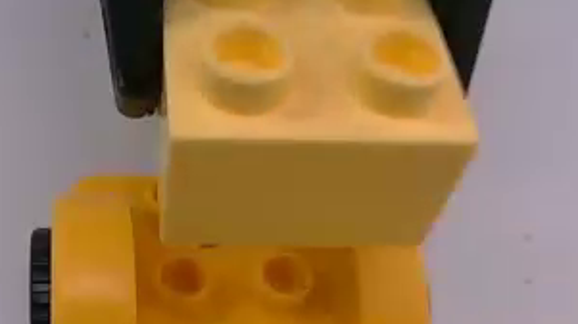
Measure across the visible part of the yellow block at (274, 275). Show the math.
Physical size ≈ 5.5 cm
Endpoints: (53, 300), (421, 260)
Apparent size = sqrt((421 - 53)^2 + (300 - 260)^2) = 370 px
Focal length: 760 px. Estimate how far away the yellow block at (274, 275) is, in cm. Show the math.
Depth = focal length * physical size / apparent size = 760 * 5.5 / 370 = 11.3 cm
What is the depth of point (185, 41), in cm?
8.1
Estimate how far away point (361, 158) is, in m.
0.078
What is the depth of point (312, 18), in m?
0.084
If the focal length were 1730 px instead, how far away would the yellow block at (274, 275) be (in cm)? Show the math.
Depth = focal length * physical size / apparent size = 1730 * 5.5 / 370 = 25.7 cm
